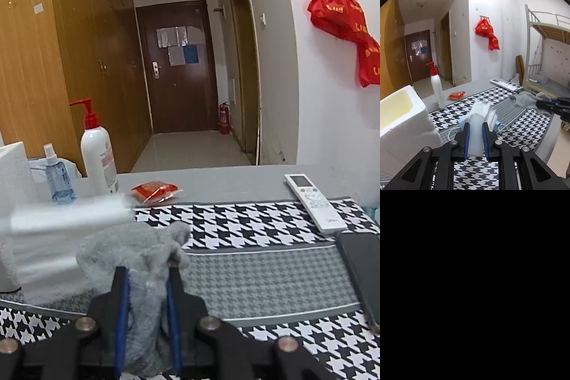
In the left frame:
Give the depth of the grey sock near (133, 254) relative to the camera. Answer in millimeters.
Depth: 126 mm.

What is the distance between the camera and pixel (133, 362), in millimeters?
93 mm from the camera.

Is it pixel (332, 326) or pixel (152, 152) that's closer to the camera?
Pixel (332, 326), by the look of it.

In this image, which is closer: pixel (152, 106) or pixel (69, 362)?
Pixel (69, 362) is nearer.

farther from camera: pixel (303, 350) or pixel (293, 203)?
Probably pixel (293, 203).

